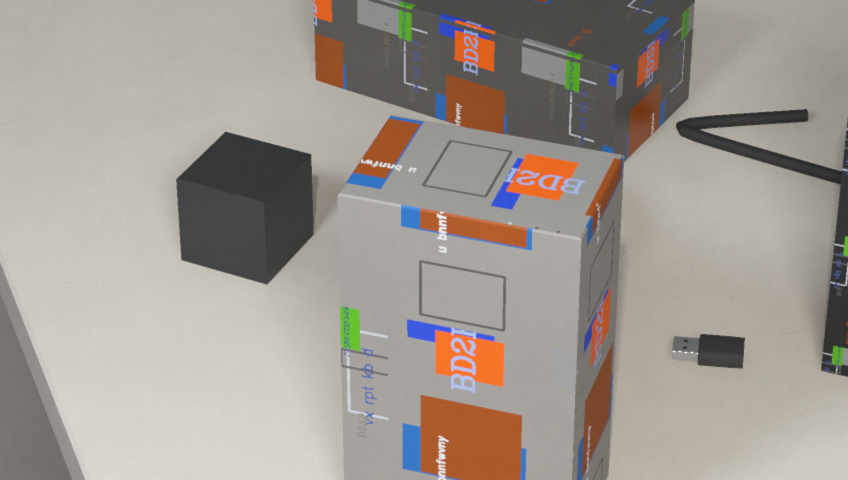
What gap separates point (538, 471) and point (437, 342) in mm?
70

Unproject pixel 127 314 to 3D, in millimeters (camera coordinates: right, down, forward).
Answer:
(-141, 35, 1241)

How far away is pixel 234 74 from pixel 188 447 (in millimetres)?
325

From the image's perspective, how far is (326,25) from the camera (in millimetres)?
1396

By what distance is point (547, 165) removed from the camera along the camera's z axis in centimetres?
104.0

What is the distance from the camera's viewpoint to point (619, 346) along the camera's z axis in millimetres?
1220

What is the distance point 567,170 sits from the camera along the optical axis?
1.037 m

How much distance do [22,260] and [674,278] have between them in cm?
31.9

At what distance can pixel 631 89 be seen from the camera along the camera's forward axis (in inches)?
52.38

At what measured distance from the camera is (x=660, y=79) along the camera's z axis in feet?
4.464

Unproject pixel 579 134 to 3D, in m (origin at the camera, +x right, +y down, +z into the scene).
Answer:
(0.080, -0.054, 1.340)

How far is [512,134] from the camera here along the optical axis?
1364 millimetres

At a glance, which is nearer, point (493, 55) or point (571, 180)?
point (571, 180)

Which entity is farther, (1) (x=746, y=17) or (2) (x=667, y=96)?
(1) (x=746, y=17)

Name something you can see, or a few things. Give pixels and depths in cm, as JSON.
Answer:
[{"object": "USB stick", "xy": [710, 350], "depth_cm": 120.3}, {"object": "box", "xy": [478, 306], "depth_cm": 103.1}]

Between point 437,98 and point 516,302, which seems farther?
point 437,98

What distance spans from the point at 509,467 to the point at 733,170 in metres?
0.328

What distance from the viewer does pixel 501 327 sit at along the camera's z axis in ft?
3.390
